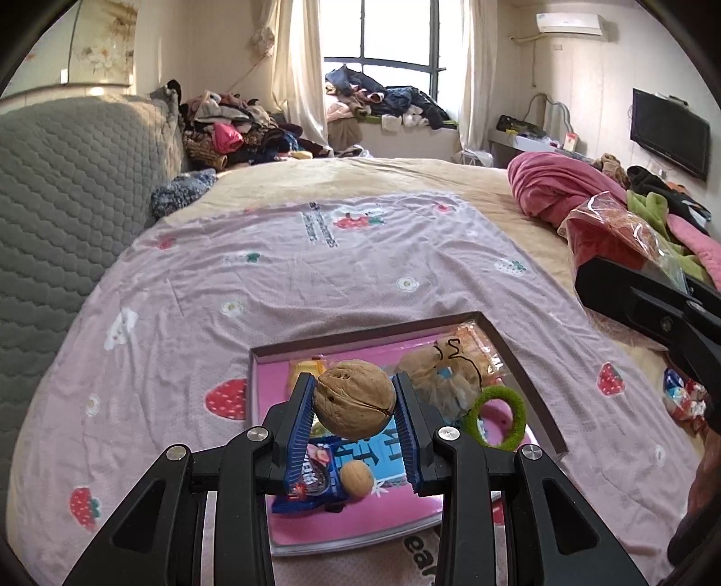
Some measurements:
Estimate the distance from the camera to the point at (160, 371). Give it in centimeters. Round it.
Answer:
30 cm.
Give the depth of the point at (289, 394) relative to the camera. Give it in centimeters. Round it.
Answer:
29 cm.
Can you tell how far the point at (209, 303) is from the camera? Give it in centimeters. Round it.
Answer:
39 cm.
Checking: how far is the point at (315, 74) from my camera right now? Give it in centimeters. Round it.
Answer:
165 cm.
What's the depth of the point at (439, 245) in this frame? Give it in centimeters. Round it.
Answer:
53 cm.
